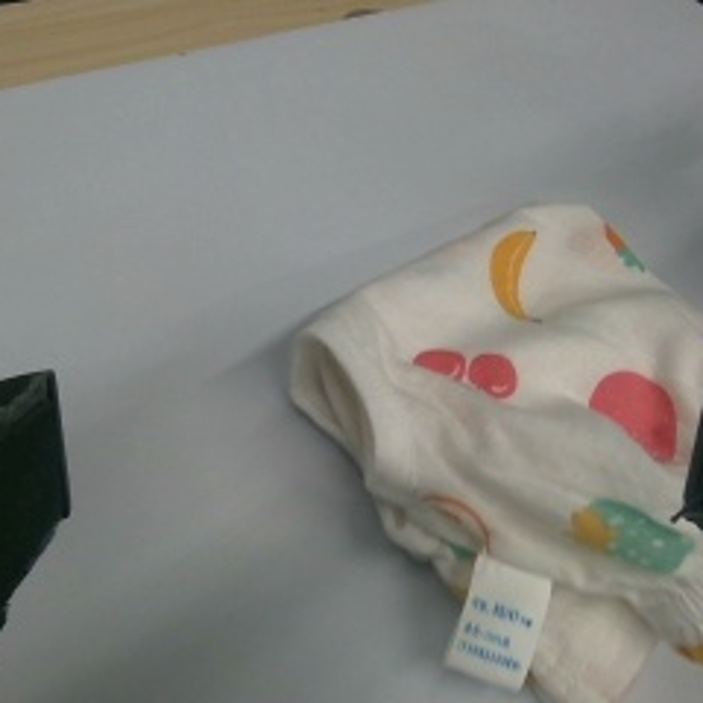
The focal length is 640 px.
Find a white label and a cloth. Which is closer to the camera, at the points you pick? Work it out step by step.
White label: pixel (493, 640), depth: about 15.4 cm
Cloth: pixel (502, 373), depth: about 18.6 cm
Depths: 15.4 < 18.6
Closer to the camera: white label
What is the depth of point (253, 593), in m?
0.160
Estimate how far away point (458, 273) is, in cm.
21.7
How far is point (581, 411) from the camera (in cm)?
17.6
